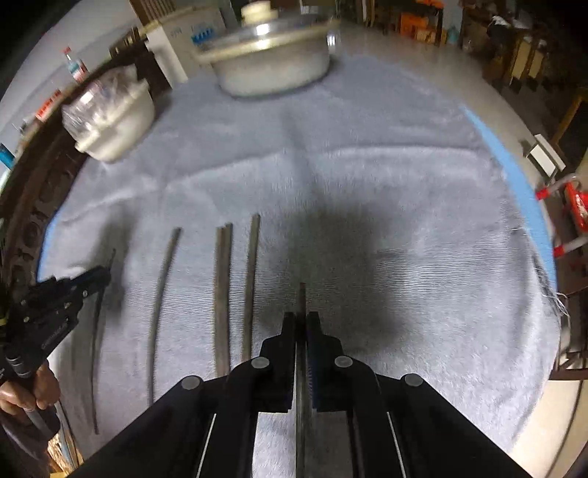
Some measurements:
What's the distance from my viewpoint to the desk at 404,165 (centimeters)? The depth is 16.9 centimeters.
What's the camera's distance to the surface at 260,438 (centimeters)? Estimated at 11.2 centimeters.
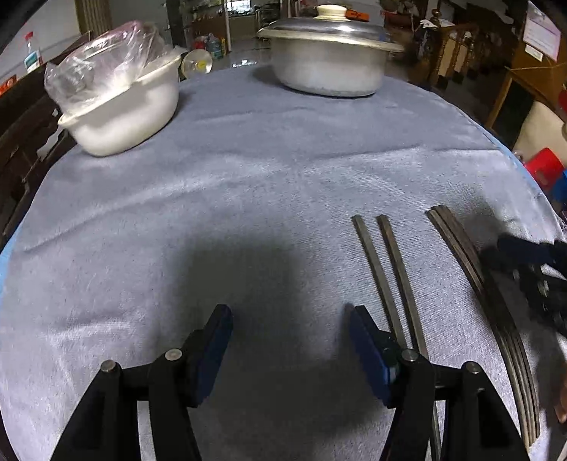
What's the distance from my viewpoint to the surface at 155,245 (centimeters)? The depth is 15.5 centimeters.
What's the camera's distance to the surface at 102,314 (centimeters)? Estimated at 12.2 centimeters.
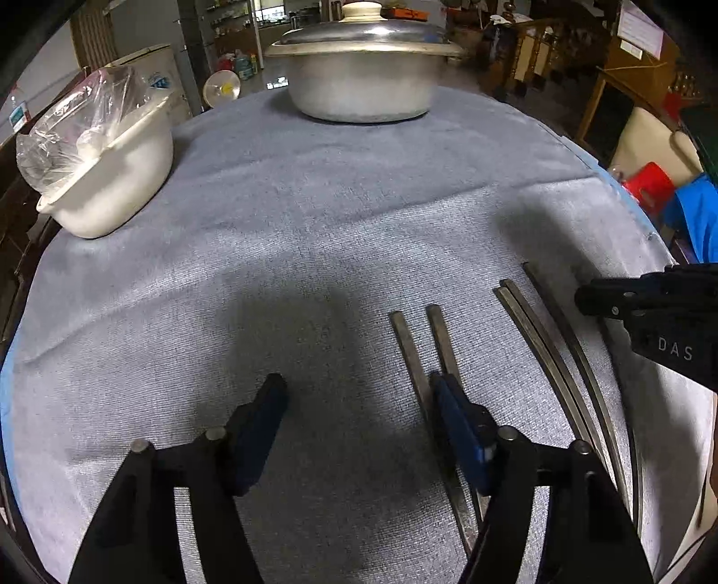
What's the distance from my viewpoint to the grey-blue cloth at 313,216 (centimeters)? The depth is 19.0 centimeters.
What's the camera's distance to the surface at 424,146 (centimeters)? Estimated at 24.0 centimeters.
